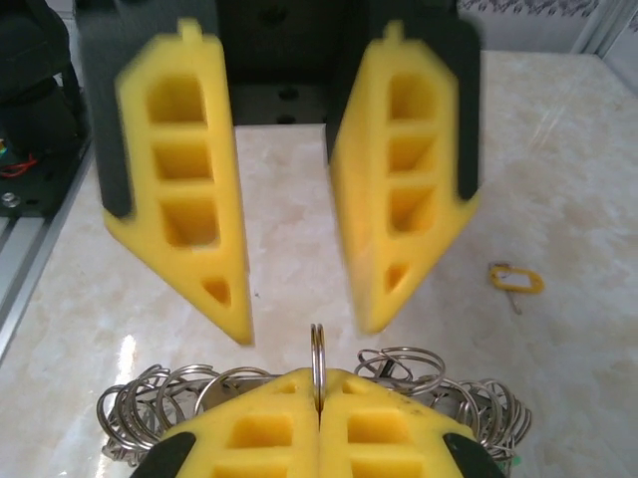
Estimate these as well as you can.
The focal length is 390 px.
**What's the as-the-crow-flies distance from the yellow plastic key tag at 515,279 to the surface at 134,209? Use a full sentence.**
The direct distance between the yellow plastic key tag at 515,279 and the surface at 134,209 works out to 34.3 cm.

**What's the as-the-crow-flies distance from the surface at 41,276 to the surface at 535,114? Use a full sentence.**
The direct distance between the surface at 41,276 and the surface at 535,114 works out to 58.4 cm.

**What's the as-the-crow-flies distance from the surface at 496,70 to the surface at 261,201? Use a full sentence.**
The direct distance between the surface at 496,70 and the surface at 261,201 works out to 43.4 cm.

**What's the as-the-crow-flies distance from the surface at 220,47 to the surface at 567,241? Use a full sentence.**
The direct distance between the surface at 220,47 and the surface at 567,241 works out to 40.2 cm.

